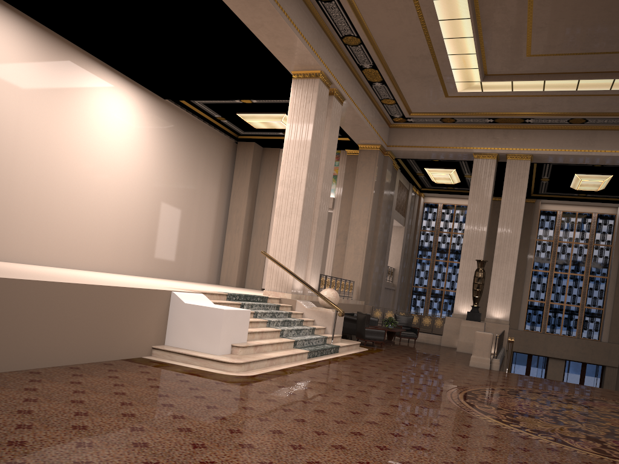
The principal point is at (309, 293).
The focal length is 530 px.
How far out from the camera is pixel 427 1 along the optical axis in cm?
1072

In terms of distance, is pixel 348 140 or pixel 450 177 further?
pixel 450 177

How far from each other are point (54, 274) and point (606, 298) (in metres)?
21.3

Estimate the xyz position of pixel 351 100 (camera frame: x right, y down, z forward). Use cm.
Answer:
(113, -519, 1435)

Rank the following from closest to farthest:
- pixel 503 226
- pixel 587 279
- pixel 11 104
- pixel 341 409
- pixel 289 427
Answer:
pixel 289 427
pixel 341 409
pixel 11 104
pixel 503 226
pixel 587 279

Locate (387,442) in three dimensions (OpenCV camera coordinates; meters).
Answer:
(0.69, 1.32, 4.71)

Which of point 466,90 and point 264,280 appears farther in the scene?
point 264,280

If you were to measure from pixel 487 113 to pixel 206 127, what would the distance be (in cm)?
917

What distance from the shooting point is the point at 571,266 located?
22.8 metres

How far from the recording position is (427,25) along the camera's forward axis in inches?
459

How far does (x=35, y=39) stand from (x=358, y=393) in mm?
10831

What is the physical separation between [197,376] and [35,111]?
29.2 feet

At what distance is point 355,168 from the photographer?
1883cm

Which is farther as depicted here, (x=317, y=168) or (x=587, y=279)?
(x=587, y=279)

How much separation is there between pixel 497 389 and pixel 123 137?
459 inches

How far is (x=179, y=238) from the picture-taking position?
693 inches

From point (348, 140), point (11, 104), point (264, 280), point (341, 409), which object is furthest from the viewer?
point (264, 280)

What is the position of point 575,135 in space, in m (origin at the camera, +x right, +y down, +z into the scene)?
(8.06, -4.80, 16.15)

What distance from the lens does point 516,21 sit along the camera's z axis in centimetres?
1124

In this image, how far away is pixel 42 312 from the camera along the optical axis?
229 inches

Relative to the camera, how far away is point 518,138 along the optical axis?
1673 centimetres

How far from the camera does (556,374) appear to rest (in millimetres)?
22157

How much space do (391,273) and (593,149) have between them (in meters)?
9.11
